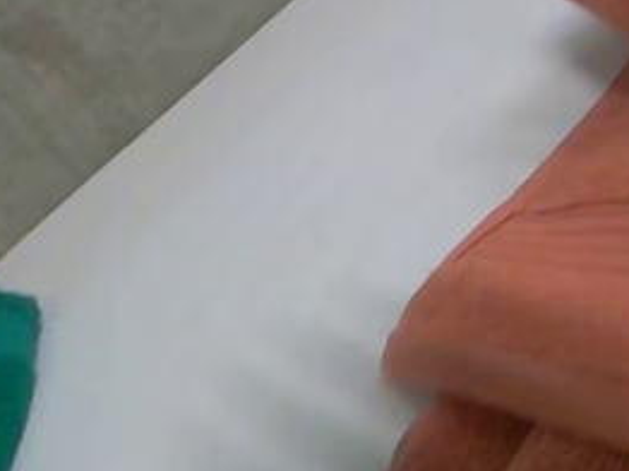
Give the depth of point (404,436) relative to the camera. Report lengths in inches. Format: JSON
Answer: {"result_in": 10.7}
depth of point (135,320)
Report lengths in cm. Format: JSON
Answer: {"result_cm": 45.1}
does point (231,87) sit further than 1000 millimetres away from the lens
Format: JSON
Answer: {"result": false}
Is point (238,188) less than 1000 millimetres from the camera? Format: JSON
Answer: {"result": true}
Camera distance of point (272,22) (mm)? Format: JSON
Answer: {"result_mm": 733}
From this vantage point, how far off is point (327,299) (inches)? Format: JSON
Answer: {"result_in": 14.3}
